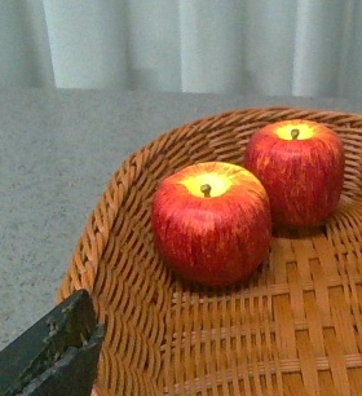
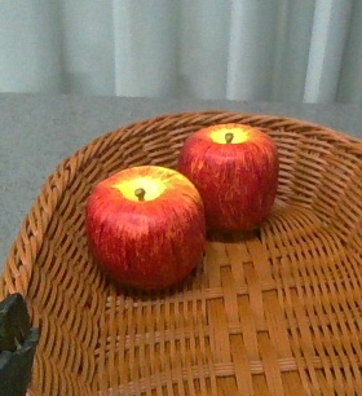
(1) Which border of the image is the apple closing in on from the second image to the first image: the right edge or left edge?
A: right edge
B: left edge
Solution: A
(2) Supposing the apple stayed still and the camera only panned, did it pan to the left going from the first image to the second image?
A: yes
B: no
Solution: B
